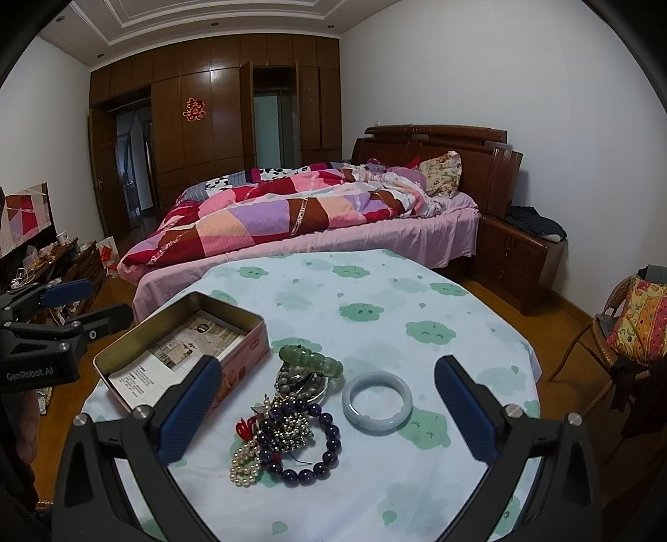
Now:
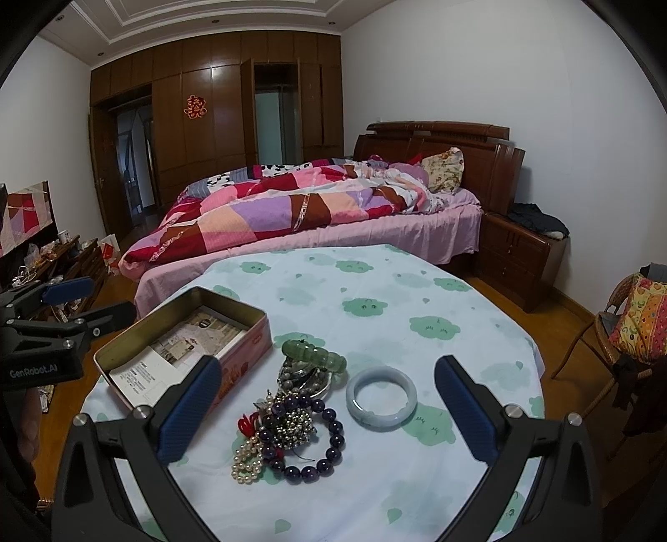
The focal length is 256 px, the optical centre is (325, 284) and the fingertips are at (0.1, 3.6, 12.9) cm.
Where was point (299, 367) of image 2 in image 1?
[296, 372]
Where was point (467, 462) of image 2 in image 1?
[464, 465]
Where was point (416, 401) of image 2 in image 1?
[412, 405]
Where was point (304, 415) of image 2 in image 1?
[301, 419]
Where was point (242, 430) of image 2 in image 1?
[240, 434]
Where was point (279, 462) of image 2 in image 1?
[276, 465]
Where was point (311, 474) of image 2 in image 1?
[308, 477]
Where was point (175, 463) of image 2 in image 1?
[174, 464]
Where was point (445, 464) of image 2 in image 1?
[440, 467]
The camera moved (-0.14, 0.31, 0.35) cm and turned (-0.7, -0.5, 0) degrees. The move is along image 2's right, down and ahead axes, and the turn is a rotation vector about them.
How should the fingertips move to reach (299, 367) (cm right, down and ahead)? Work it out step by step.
Same point in image 1: (296, 372)
Lens distortion: small
Without the rotation = (296, 372) rotated by (0.7, 0.5, 0) degrees = (298, 368)
Shift in x = 298 − 299 = -1 px, too small to triangulate
Depth by eye ≈ 26.4 cm
Right of the camera ≈ -2.8 cm
Down from the camera ≈ 8.9 cm
Offset = (right, down, depth) − fingertips = (-2.8, 8.9, 26.4) − (0.1, 3.6, 12.9) = (-2.9, 5.3, 13.5) cm
Between the fingers? no
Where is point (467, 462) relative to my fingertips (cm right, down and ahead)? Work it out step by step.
Same point in image 1: (464, 465)
Lens distortion: too large to triangulate
Depth by eye ≈ 16.1 cm
Right of the camera ≈ 12.8 cm
Down from the camera ≈ 15.9 cm
Offset = (right, down, depth) − fingertips = (12.8, 15.9, 16.1) − (0.1, 3.6, 12.9) = (12.7, 12.3, 3.2) cm
Between the fingers? no
